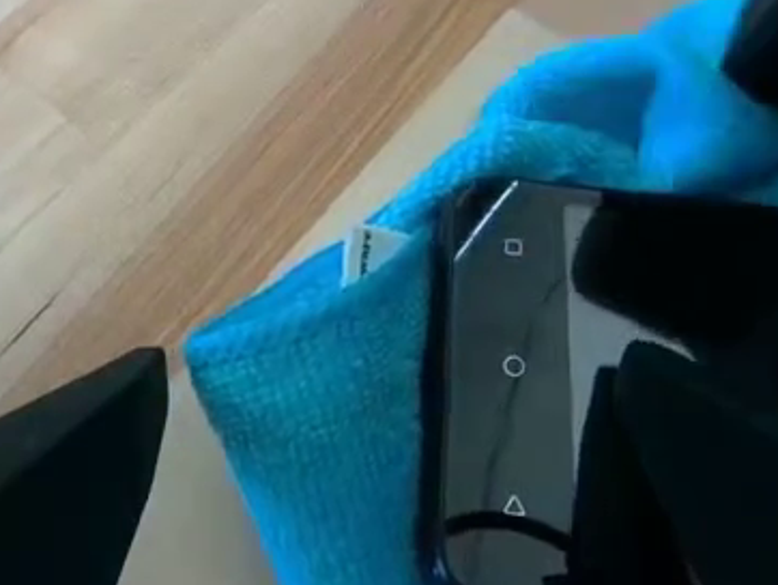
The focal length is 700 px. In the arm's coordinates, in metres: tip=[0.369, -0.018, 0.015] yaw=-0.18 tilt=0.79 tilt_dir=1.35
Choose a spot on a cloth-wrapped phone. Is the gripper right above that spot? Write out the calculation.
Cloth-wrapped phone: pixel (512, 401)
Spot straight below the gripper: (392, 392)
Offset right in the image ≈ 0.020 m
Offset up in the image ≈ -0.002 m
Image right, in the arm's axes = (cos(yaw), sin(yaw)) = (cos(-0.18), sin(-0.18)) = (0.984, -0.179)
Image up, in the arm's axes = (-sin(yaw), cos(yaw)) = (0.179, 0.984)
Move = offset right × image right + offset up × image up = 0.020 × (0.984, -0.179) + (-0.002) × (0.179, 0.984) = (0.019, -0.006) m
New position = tip + move = (0.369, -0.018) + (0.019, -0.006) = (0.388, -0.024) m
Length of the move = √(0.019² + (-0.006)²) = 0.01992 m
Lined up (within 0.02 m)? 0.01992 < 0.02, so yes
